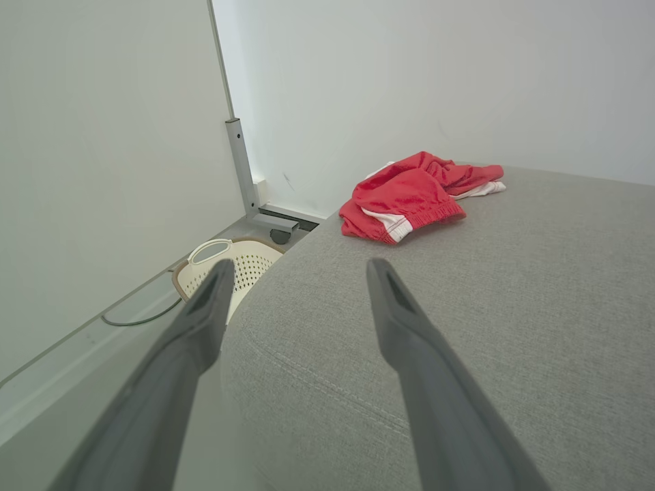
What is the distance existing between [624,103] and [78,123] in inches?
37.88

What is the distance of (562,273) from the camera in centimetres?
30.9

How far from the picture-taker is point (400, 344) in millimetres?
84

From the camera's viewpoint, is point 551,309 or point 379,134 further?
point 379,134

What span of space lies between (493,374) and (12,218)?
28.73 inches

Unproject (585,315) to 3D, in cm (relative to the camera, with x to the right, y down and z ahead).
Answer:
(20.5, 5.6, 27.0)

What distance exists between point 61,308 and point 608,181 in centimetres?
94.4

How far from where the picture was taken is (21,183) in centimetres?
50.8

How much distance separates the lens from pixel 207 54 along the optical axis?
0.805 meters

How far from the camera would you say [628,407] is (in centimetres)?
21.2

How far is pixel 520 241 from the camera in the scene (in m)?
0.352

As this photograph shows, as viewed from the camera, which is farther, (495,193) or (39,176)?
(39,176)

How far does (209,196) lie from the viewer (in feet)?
2.957

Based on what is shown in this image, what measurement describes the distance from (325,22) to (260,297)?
2.309 feet

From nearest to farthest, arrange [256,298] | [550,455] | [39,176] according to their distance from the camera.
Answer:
1. [550,455]
2. [256,298]
3. [39,176]

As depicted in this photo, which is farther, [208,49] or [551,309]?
[208,49]

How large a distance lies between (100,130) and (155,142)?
0.127 m

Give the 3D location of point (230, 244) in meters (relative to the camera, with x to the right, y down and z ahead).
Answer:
(-0.241, -0.002, 0.797)

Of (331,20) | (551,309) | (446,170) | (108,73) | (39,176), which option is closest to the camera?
(551,309)

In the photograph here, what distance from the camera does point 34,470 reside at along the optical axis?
0.472 m

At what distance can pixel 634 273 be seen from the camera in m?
0.298

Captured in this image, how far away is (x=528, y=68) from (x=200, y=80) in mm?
707

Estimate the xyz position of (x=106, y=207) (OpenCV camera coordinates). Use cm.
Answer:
(-46.5, -8.1, 65.0)
